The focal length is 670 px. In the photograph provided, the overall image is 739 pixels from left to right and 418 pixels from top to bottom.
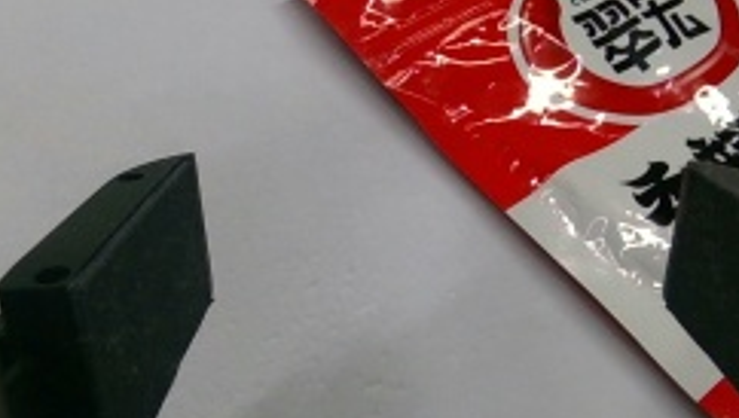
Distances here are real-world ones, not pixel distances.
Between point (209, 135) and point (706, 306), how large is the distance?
0.13 metres

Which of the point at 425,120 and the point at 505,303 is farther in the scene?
the point at 425,120

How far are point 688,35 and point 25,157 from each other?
188 millimetres

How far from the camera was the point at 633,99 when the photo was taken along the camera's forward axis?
0.18 metres

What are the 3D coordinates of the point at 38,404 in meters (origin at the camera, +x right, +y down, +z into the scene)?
(-0.036, 0.021, 0.074)

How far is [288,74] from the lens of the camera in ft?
0.62

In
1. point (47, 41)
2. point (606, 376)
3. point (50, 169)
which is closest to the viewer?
point (606, 376)

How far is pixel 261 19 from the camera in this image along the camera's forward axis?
0.20 metres

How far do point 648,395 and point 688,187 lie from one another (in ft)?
0.20

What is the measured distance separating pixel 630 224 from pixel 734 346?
67mm

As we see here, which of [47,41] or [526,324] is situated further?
[47,41]

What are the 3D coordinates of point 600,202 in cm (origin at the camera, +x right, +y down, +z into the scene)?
(5.6, -0.1, 15.8)

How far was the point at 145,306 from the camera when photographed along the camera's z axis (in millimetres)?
85

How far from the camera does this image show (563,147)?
0.553ft

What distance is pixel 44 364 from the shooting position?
0.07 meters

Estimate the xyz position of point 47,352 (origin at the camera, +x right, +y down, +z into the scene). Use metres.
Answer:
(-0.034, 0.015, 0.072)

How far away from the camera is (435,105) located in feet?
0.58

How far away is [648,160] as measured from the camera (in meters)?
0.17

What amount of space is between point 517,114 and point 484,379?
0.07 m

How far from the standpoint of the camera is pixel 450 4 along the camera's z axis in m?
0.19

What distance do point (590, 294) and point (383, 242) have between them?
4.9 cm

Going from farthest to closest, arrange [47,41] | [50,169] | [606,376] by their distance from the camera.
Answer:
[47,41]
[50,169]
[606,376]

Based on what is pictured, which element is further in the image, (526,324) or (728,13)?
(728,13)
